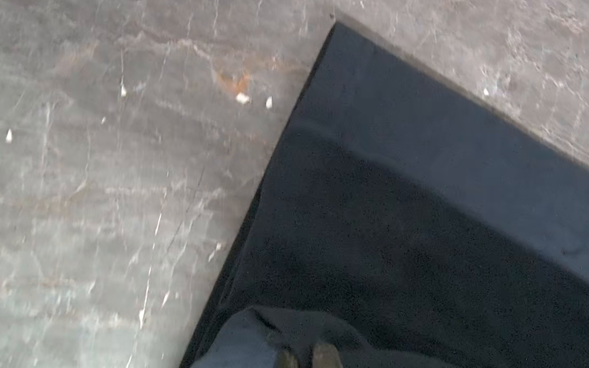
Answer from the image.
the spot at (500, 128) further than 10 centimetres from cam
Yes.

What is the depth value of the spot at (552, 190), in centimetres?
21.9 centimetres.

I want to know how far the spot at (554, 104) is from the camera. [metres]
0.229 metres.

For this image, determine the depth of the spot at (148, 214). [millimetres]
186 millimetres.

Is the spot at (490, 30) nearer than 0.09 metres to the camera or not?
No.

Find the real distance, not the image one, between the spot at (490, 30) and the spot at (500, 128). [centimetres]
6.0 centimetres.

